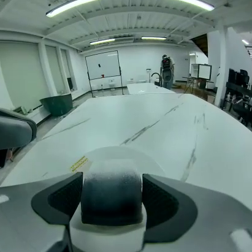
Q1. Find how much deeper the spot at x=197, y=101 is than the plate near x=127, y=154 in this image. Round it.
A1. Close to 25 centimetres.

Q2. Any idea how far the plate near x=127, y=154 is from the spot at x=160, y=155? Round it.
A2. Straight line: 6 centimetres.

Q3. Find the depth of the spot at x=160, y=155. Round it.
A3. 17 centimetres from the camera.

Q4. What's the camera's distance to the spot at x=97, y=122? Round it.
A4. Depth: 29 centimetres.

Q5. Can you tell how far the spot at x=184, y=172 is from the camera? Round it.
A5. I'd say 14 centimetres.

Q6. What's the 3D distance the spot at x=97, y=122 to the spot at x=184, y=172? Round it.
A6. Around 26 centimetres.

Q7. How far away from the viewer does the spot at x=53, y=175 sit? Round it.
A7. 13 centimetres or so.

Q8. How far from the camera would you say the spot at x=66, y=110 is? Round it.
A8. The camera is 273 centimetres from the spot at x=66, y=110.

